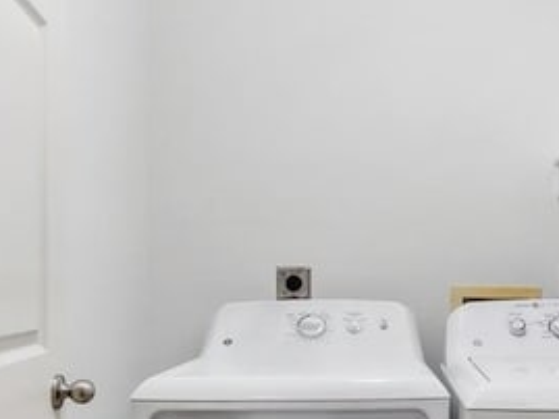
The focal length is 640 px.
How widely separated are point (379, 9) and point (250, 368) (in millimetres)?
1238

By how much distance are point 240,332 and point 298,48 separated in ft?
3.16

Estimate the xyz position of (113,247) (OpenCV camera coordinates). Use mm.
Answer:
(-457, 116, 1875)

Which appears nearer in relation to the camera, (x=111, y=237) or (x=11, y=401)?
(x=11, y=401)

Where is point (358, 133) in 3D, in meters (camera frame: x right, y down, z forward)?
(0.27, -0.24, 2.14)

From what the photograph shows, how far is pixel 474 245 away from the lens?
6.67ft

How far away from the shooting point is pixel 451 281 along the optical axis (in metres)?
2.02

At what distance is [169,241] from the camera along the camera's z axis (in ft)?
7.14

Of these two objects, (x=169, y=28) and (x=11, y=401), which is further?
(x=169, y=28)

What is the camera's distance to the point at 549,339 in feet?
5.27

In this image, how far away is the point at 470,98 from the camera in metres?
2.10

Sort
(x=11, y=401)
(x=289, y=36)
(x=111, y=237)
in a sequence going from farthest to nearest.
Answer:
1. (x=289, y=36)
2. (x=111, y=237)
3. (x=11, y=401)

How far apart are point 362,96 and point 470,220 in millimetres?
540

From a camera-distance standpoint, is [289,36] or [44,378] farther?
[289,36]

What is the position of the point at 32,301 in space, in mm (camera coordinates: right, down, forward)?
(-369, 145, 1017)

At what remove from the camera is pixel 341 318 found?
1799mm

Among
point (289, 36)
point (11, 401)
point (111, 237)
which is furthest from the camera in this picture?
point (289, 36)

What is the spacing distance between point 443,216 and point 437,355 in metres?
0.45

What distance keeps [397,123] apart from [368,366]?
0.85m

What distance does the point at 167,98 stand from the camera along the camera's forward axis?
7.32 feet

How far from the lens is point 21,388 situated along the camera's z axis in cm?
95

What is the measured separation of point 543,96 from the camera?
81.3 inches

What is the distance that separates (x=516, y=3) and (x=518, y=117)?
370 millimetres
